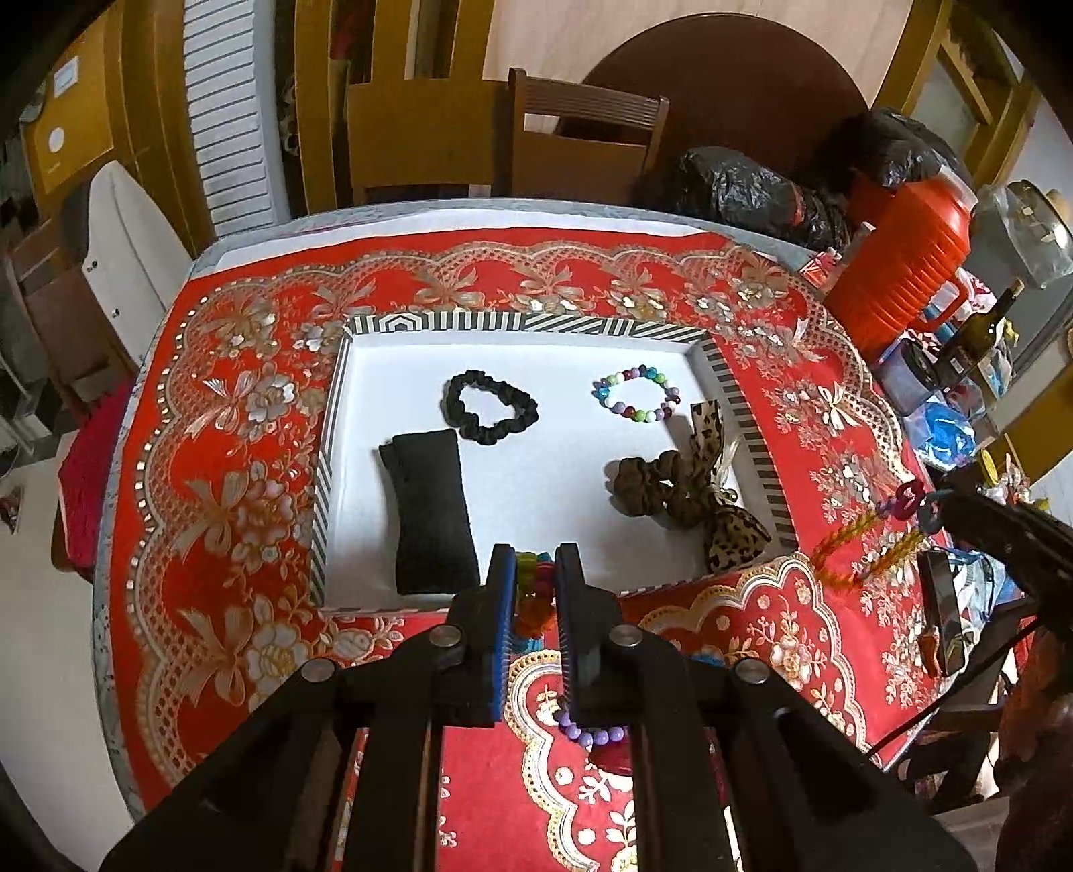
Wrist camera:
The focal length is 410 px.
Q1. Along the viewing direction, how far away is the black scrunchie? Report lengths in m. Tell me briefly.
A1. The black scrunchie lies at roughly 0.296 metres from the camera.

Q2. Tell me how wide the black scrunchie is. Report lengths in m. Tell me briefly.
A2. Measured across, the black scrunchie comes to 0.066 metres.

